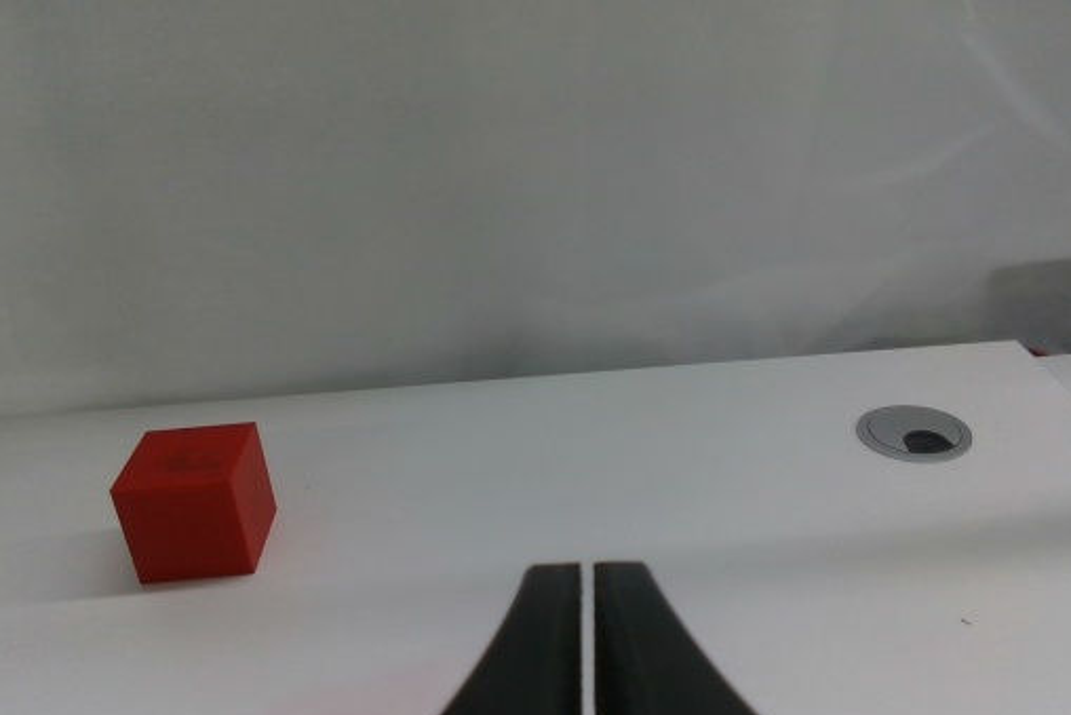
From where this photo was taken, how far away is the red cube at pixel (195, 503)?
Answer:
I'd estimate 408 mm.
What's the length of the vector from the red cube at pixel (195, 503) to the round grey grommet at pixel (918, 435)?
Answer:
The distance is about 354 mm.
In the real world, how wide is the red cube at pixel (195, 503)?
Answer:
I'd put it at 70 mm.
